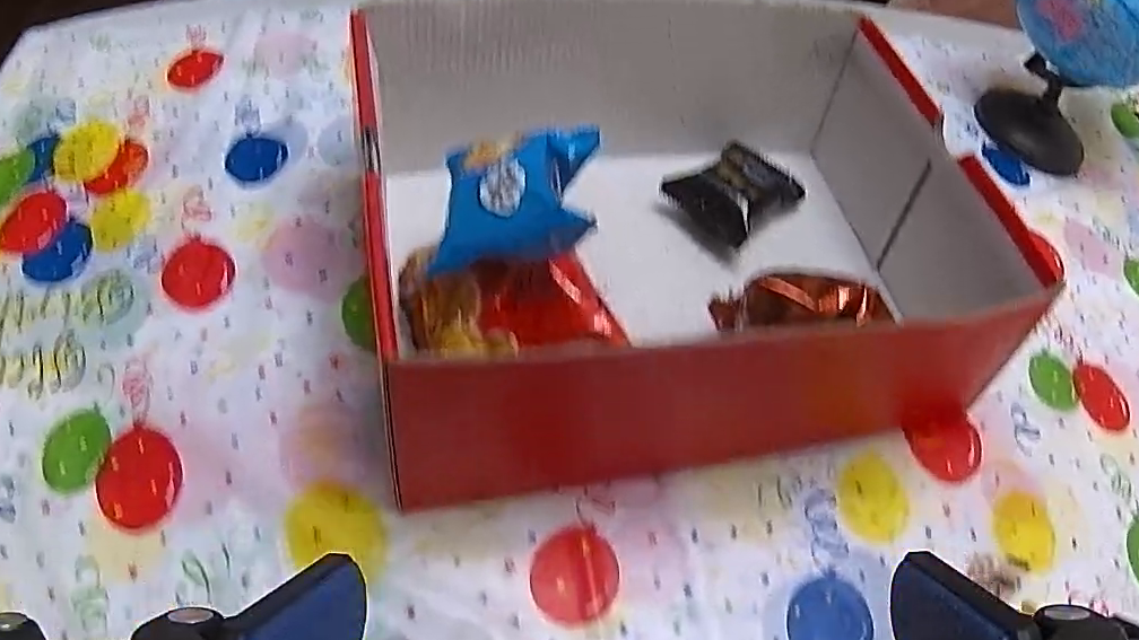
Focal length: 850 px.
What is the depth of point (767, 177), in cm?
47.2
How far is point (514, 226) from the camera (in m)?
0.308
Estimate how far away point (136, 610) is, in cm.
28.9
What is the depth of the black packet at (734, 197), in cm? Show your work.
Actual size ≈ 4.7 cm
Edge pixels: (708, 163), (760, 230)
Size in pixels = √((760 - 708)² + (230 - 163)²) = 85 px
Distance from the camera = focal length × actual size / size in pixels = 850 × 4.7 / 85 = 47.0 cm
